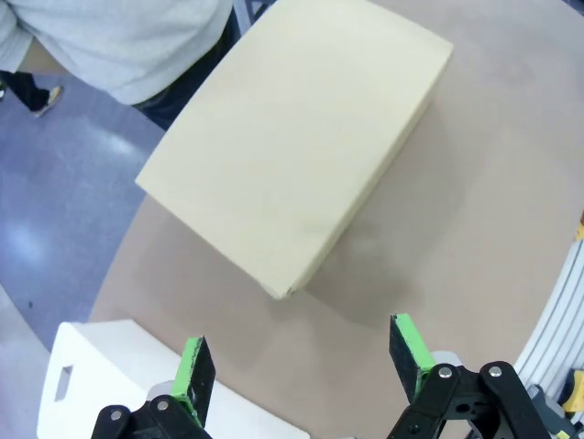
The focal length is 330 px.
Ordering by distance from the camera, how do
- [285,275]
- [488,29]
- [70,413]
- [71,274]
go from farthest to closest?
[71,274] → [488,29] → [70,413] → [285,275]

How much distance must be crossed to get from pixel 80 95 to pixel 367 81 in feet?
7.008

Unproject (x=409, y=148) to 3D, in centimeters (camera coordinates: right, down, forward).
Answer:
(15.8, -9.6, 42.5)

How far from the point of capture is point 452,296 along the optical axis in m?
0.395

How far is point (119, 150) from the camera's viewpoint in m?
1.635

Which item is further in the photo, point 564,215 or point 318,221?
point 564,215

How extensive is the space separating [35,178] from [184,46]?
6.440ft

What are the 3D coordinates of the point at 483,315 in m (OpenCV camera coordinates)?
(0.258, 0.128, 0.385)

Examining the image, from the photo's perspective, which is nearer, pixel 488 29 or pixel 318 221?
pixel 318 221

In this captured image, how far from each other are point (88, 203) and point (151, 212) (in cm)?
149.6

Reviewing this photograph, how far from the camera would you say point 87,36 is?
1.294ft

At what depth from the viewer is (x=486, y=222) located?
397 millimetres

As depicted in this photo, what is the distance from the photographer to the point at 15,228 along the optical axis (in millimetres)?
1761

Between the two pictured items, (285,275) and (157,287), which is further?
(157,287)

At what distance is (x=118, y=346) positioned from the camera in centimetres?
36.0

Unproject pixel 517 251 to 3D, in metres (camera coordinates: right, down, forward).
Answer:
(0.312, 0.043, 0.386)

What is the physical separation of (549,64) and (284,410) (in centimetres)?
69.6

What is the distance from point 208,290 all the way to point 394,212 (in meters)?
0.274

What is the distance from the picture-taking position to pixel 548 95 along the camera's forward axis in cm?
39.7

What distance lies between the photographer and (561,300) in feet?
1.526

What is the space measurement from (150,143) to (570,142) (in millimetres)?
1716

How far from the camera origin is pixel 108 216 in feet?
5.262

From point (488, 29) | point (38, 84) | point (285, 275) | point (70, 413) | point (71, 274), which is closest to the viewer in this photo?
point (285, 275)
